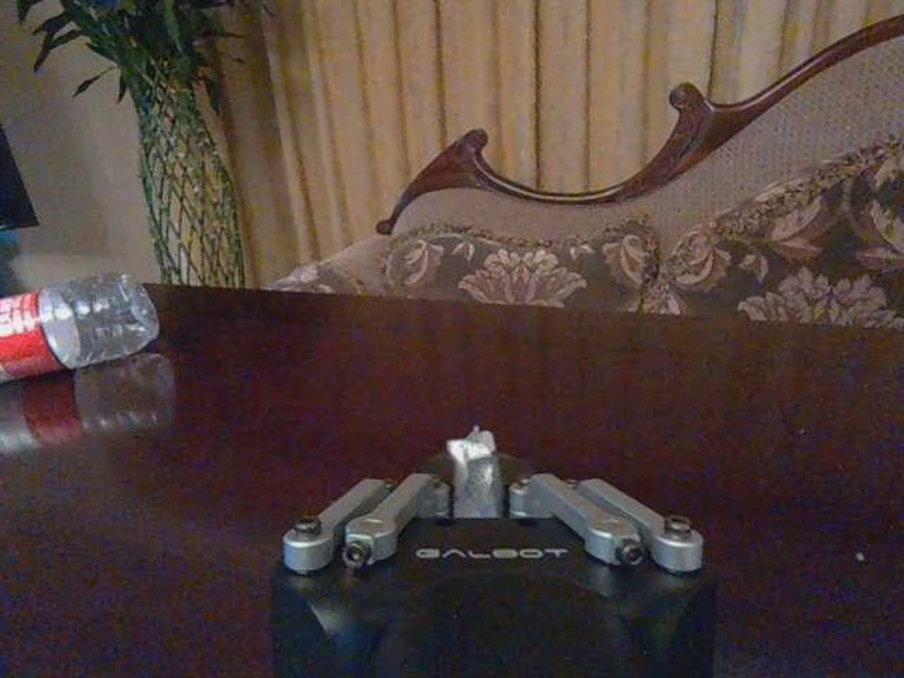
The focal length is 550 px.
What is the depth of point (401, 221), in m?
1.721
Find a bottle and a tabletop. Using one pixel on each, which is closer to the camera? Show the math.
Bottle: at (72, 329), depth ≈ 39.3 cm
Tabletop: at (283, 423), depth ≈ 32.2 cm
Compare the depths: 32.2 < 39.3
Closer: tabletop
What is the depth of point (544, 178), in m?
2.090
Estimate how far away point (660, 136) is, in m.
1.874
